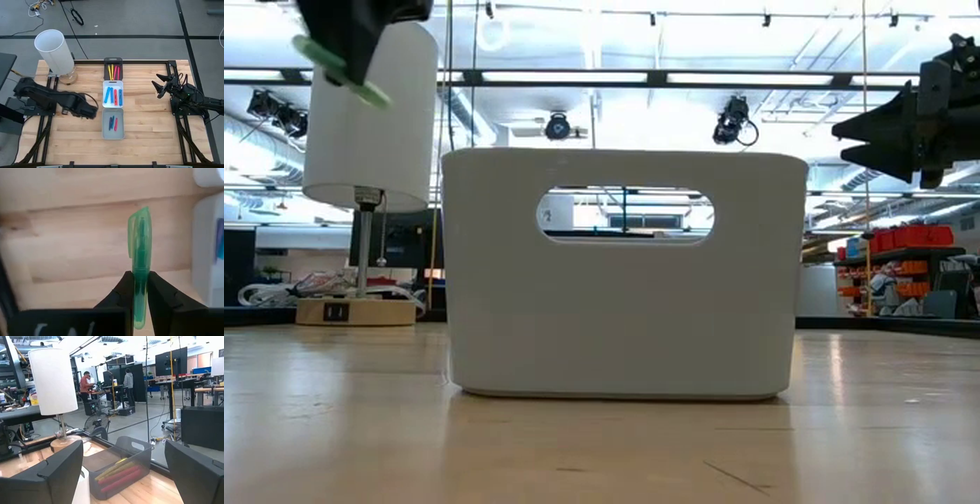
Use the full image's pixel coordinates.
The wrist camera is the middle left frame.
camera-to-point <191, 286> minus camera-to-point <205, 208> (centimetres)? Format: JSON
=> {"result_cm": 7.6}
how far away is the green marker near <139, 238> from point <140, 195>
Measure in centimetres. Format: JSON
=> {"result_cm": 18.8}
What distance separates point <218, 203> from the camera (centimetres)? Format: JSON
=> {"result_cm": 18.2}
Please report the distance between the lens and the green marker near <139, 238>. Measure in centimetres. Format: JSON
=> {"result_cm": 8.8}
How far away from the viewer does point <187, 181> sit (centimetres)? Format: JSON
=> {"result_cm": 24.0}
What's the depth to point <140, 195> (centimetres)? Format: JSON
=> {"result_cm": 25.1}
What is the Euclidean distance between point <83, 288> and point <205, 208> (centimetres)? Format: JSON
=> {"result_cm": 25.8}
